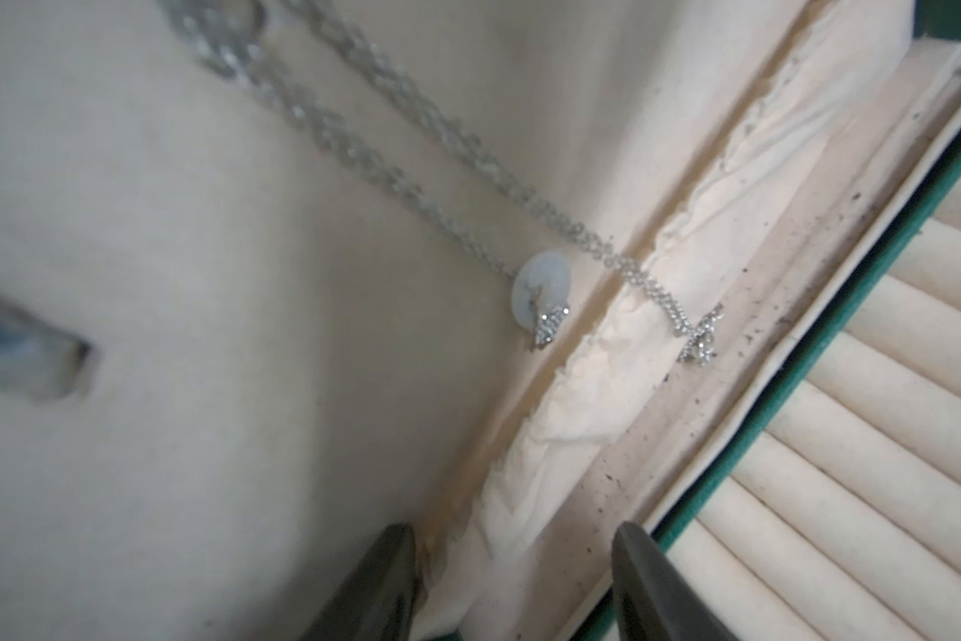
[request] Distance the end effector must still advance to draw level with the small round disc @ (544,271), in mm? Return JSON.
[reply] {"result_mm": 17}
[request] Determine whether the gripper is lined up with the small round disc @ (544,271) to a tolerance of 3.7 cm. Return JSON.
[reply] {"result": false}
